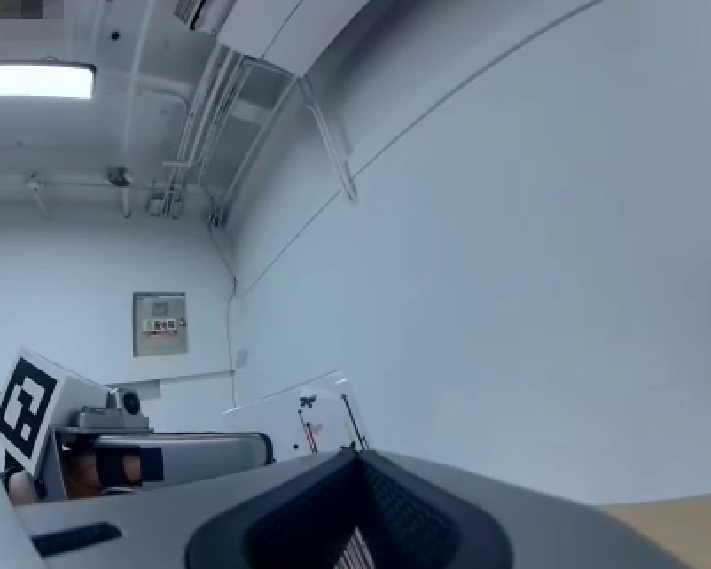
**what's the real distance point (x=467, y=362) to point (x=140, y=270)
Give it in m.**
2.526 metres

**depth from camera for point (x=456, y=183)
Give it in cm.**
81.7 centimetres

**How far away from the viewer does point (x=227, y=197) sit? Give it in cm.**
227.8 centimetres

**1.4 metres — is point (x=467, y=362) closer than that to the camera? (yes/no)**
Yes

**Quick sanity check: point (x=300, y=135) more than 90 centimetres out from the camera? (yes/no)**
Yes

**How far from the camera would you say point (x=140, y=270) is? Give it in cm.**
196.9 centimetres

